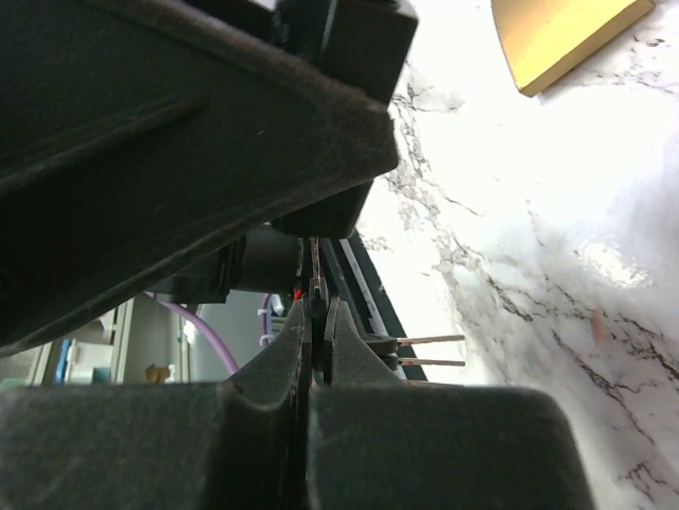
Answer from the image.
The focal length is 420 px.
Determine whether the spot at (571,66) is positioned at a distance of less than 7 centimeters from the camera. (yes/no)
no

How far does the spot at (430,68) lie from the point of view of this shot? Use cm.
25.8 centimeters

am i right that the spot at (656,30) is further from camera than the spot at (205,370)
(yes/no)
no

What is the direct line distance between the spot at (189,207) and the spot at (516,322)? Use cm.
15.3 centimeters

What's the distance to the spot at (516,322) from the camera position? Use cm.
18.1 centimeters

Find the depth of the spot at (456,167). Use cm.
22.7 centimeters

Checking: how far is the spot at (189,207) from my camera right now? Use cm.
7.4 centimeters

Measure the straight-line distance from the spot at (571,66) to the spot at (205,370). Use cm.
71.2 centimeters

